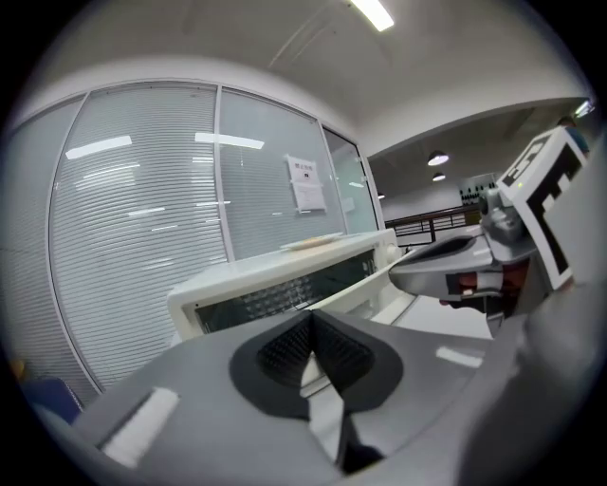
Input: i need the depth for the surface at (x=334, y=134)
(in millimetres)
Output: 1561 millimetres
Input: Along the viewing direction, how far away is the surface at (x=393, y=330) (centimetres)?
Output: 6.3 centimetres
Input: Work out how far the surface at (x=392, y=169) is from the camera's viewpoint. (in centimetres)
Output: 441.2 centimetres
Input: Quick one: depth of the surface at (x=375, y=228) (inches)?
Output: 75.2 inches
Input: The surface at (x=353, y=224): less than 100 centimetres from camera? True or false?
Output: false
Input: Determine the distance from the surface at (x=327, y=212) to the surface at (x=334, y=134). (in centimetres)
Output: 118.3 centimetres
